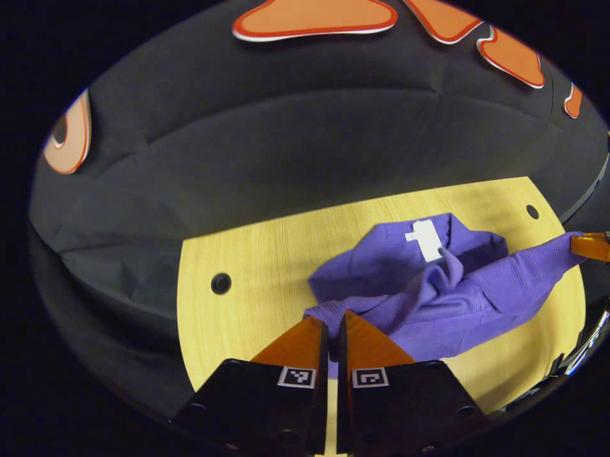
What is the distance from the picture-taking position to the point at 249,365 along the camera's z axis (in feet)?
0.219

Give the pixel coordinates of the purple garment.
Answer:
[433, 292]

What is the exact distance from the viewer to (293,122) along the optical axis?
0.203 metres

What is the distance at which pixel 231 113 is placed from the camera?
0.173m

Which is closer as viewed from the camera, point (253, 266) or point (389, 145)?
point (389, 145)

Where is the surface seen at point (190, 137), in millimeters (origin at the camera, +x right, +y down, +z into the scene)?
(-137, -119, 187)

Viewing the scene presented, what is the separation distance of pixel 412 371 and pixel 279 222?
0.442m

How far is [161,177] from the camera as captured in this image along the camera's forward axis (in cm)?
23.2

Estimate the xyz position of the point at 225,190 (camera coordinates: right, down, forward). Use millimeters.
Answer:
(-130, -70, 305)

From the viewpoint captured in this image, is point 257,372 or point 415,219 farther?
point 415,219

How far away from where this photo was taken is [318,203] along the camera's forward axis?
16.13 inches

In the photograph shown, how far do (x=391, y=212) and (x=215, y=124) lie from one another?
40.0 cm

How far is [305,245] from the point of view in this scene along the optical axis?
1.442ft

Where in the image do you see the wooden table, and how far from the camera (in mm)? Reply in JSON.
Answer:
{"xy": [255, 285], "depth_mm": 417}

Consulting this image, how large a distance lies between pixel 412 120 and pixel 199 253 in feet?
1.825

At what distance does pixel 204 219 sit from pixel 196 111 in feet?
0.876

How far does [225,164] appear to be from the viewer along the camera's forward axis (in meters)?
0.249

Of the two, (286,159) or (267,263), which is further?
(267,263)

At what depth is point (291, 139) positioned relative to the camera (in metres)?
0.230
